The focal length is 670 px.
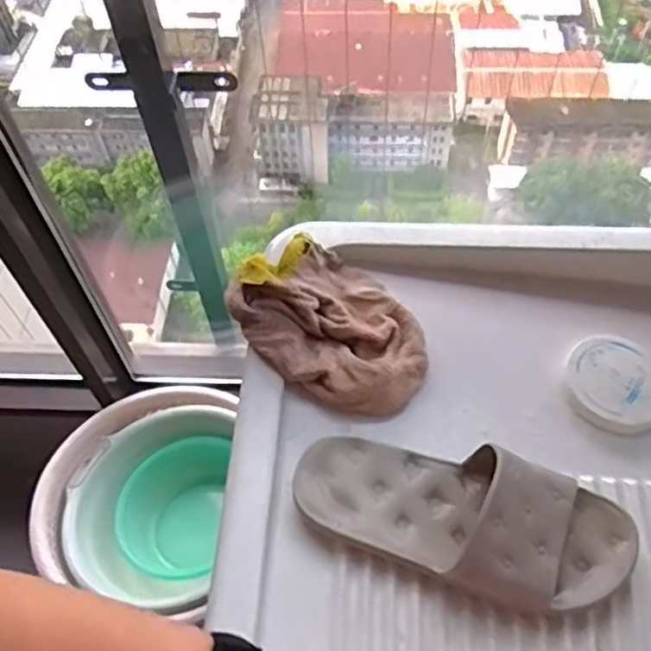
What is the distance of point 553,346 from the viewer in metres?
0.645

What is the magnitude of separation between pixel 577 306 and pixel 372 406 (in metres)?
0.241

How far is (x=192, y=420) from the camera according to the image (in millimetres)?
1088

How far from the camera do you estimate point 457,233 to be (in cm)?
70.3

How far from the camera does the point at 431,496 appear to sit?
54.1 cm

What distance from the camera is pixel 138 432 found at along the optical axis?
1.063 m

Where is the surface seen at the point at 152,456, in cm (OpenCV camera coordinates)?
(-27.5, 20.8, 106.3)

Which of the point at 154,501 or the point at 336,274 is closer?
the point at 336,274

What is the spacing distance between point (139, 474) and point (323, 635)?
2.036 ft

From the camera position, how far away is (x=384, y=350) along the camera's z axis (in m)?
0.632

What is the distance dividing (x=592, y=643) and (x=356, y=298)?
358mm

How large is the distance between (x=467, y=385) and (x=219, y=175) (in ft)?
1.572

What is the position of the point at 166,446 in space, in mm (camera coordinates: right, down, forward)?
(-255, 194, 1072)

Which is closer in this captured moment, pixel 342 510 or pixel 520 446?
pixel 342 510

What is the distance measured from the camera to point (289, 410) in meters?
0.600

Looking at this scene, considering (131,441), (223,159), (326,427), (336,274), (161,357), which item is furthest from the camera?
(161,357)

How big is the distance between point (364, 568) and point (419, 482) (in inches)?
3.17

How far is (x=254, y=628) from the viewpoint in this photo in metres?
0.490

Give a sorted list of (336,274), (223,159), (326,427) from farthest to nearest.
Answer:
(223,159) → (336,274) → (326,427)

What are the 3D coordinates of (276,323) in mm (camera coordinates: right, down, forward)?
(-45, -2, 620)

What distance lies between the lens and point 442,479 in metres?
0.547

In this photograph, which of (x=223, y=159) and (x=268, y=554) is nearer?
(x=268, y=554)

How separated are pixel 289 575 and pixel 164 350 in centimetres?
76.2
